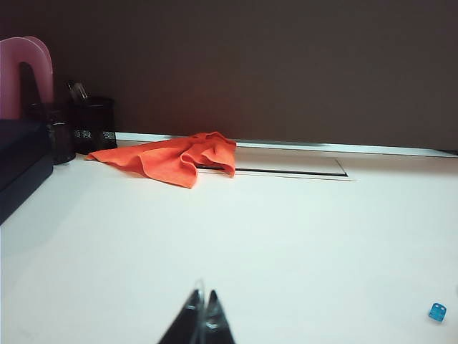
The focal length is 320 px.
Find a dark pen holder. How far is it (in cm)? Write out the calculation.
Pixel: (91, 116)
Edge pixels: (90, 96), (94, 150)
Apparent size = sqrt((94 - 90)**2 + (150 - 96)**2) = 54 px
Actual size ~ 11.0 cm
Distance = focal length * actual size / apparent size = 320 * 11.0 / 54 = 65.2 cm
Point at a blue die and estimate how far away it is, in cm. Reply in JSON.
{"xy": [438, 311], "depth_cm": 31.2}
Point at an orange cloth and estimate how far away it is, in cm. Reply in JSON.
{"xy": [170, 160], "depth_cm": 61.1}
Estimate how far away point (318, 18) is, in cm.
60.9
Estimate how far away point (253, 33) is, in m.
0.621
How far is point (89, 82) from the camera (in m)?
0.673
